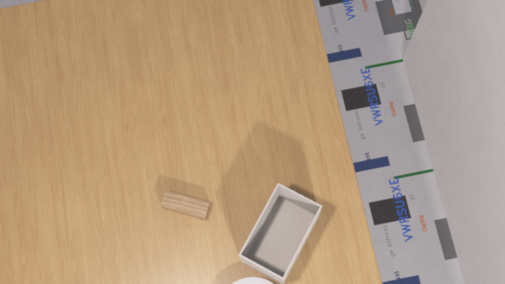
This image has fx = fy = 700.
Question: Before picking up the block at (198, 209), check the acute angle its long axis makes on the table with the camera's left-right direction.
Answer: 16 degrees

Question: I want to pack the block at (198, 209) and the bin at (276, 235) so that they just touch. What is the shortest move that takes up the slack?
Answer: 8 cm

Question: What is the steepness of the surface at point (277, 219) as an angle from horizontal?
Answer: 0 degrees

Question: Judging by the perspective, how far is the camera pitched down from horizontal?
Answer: 74 degrees

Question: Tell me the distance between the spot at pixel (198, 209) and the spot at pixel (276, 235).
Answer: 13 cm

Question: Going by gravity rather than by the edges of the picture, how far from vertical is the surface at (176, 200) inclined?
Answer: 90 degrees

